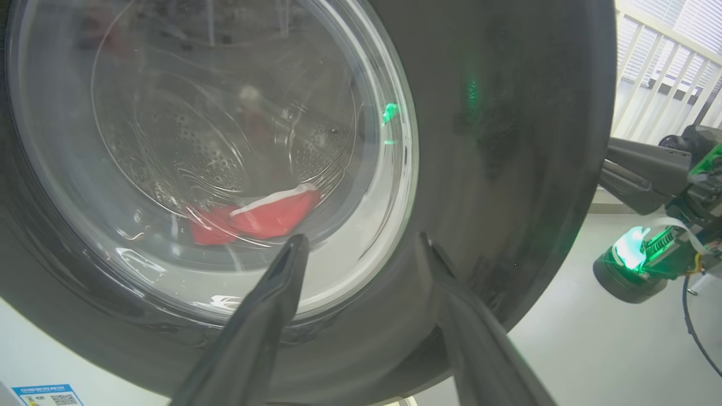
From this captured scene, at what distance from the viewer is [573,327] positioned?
73.3 cm

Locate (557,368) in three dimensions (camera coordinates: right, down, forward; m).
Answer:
(0.458, 0.403, 0.620)

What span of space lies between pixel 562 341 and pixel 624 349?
168mm

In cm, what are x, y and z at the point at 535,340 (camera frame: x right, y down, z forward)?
(44.6, 37.0, 68.7)

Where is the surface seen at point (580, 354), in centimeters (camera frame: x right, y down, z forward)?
(54.7, 39.6, 65.9)

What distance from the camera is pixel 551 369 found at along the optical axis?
61.4 centimetres

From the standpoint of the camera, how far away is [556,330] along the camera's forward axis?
0.724 m

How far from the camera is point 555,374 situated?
23.74 inches

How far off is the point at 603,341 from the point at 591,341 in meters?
0.035

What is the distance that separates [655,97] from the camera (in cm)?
139.1

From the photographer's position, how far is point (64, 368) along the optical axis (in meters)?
0.316

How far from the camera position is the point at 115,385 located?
34.8cm

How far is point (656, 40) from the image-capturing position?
1274 millimetres

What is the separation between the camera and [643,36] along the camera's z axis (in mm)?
1256
